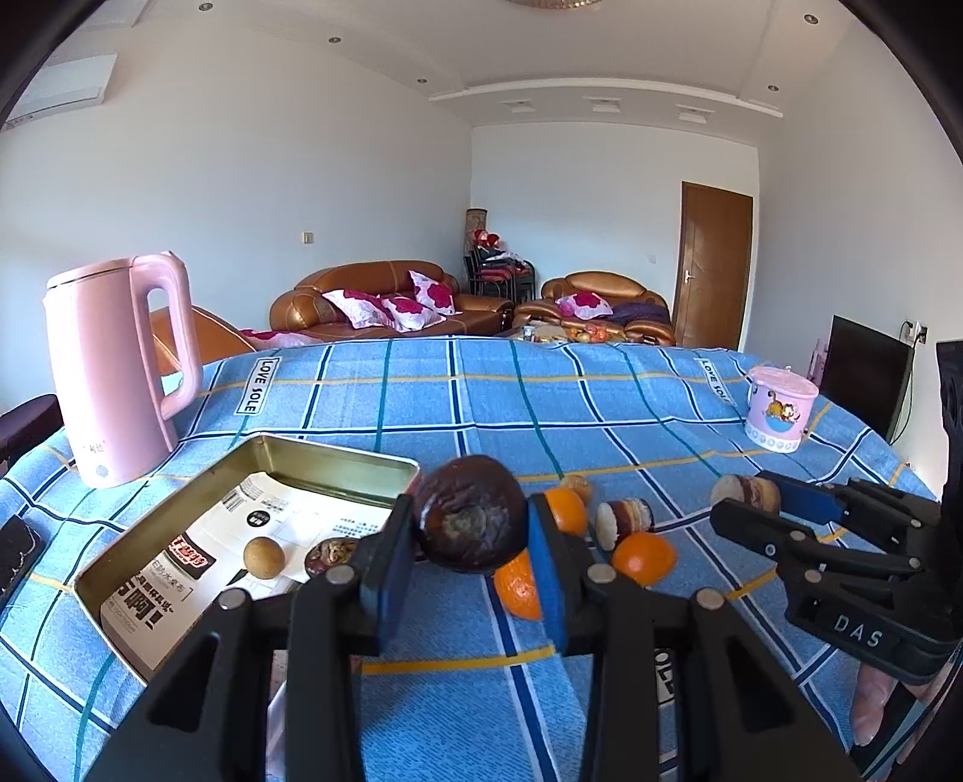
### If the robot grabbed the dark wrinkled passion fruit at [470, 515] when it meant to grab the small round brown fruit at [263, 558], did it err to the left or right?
Right

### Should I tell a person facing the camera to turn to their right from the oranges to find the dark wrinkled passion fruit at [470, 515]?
Yes

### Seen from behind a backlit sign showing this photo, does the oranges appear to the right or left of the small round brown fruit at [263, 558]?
Left

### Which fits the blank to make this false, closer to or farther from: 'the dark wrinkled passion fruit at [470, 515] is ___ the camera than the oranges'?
Farther from

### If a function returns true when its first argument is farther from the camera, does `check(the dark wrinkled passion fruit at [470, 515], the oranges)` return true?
No

